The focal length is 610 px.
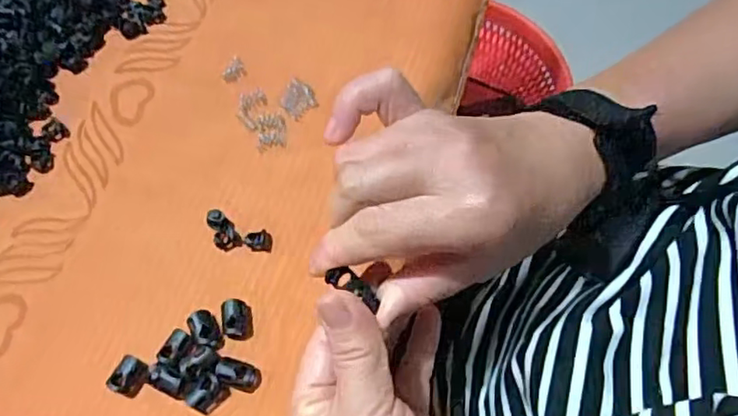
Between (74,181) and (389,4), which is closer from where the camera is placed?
(74,181)

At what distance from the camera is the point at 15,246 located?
1.194 ft

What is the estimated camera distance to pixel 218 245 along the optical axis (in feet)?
1.19

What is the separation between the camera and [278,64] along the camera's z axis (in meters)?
0.42

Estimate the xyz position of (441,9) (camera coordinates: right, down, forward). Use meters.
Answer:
(0.053, -0.146, 0.450)

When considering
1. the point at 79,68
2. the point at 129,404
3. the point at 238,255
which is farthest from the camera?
the point at 79,68

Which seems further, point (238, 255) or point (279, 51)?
point (279, 51)

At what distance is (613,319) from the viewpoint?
307 millimetres

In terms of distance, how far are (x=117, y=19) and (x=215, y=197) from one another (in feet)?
0.52

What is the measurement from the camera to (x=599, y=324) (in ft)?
1.03

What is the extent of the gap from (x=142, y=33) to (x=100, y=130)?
8.0 cm

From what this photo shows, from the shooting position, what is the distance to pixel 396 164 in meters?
0.26

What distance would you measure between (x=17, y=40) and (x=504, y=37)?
538mm

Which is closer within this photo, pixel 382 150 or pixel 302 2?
pixel 382 150

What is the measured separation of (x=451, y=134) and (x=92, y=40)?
0.948 ft

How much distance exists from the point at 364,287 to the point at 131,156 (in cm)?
19.5

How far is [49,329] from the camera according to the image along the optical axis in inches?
13.56

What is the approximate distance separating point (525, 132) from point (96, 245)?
10.11 inches

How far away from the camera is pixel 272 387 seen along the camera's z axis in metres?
0.33

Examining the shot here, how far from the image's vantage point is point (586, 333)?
0.997ft

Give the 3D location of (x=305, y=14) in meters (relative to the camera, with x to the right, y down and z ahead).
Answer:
(-0.046, -0.139, 0.439)

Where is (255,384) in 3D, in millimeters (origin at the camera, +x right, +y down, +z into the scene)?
(-62, 96, 332)

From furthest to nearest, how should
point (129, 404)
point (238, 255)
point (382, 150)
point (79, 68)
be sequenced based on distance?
point (79, 68) > point (238, 255) > point (129, 404) > point (382, 150)
